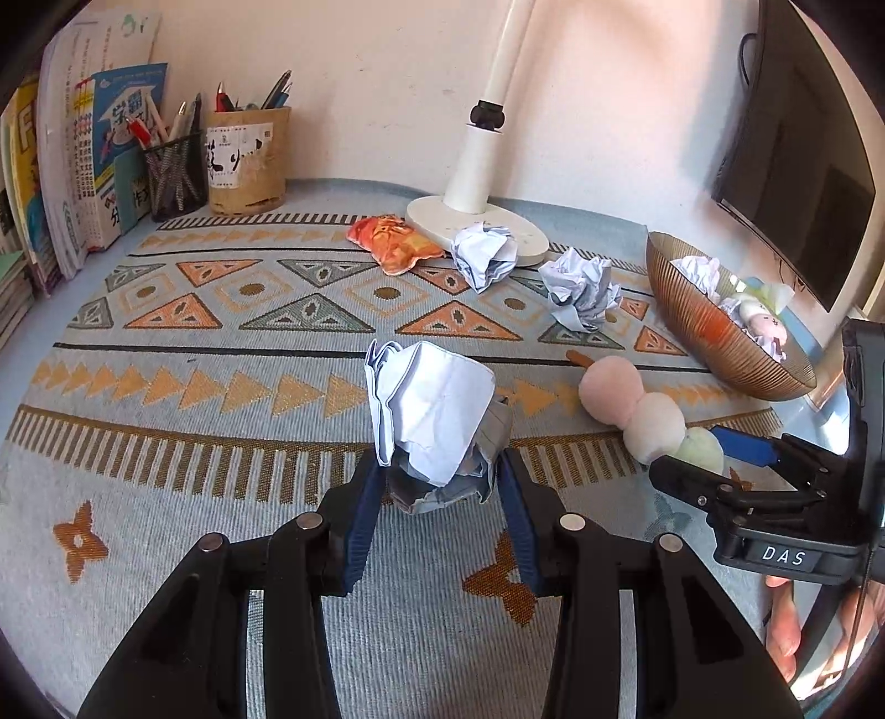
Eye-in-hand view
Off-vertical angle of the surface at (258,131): 2°
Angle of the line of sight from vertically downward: 47°
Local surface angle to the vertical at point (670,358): 90°
